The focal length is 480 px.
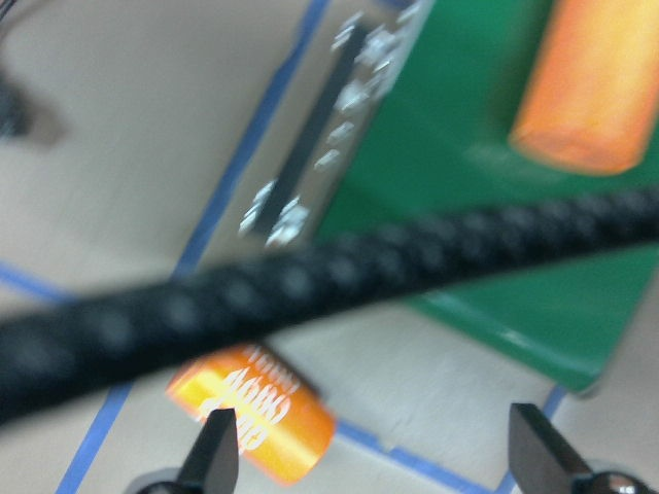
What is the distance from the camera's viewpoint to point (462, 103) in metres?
0.210

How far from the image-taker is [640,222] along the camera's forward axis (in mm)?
220

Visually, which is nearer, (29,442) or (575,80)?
(575,80)

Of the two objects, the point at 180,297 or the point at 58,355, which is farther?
the point at 180,297

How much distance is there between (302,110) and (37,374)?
0.598 ft

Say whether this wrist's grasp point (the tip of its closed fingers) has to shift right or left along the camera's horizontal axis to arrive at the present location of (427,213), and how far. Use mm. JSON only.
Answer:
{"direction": "right", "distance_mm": 30}

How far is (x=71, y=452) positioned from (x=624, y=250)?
1.018ft

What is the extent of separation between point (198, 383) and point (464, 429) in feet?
0.548

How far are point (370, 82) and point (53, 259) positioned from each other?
7.64 inches

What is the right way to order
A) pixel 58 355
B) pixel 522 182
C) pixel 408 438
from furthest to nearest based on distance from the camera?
pixel 408 438 → pixel 522 182 → pixel 58 355

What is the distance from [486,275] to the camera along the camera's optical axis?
212 millimetres

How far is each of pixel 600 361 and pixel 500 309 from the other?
0.056 metres

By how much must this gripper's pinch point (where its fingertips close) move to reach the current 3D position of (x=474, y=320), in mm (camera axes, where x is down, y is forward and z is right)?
(-25, 57, 52)

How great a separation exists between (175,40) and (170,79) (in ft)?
0.070

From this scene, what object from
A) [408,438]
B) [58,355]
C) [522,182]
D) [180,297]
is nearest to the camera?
[58,355]

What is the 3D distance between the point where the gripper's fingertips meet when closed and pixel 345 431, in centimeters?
14.0

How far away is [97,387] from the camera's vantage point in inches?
7.07

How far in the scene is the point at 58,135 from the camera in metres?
0.257

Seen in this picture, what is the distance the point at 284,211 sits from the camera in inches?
8.16

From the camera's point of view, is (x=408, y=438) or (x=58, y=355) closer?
(x=58, y=355)

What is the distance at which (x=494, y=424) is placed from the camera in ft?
0.979

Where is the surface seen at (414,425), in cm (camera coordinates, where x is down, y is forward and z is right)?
(10.8, 29.3, 5.0)

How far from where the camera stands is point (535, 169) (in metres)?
0.216

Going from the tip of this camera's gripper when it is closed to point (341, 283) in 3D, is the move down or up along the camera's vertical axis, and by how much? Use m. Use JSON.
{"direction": "up", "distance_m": 0.043}

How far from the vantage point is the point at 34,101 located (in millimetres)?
254

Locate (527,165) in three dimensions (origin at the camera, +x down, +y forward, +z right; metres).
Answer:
(-0.038, 0.215, 0.088)

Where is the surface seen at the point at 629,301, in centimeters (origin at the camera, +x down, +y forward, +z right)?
(2.5, 22.4, 14.0)
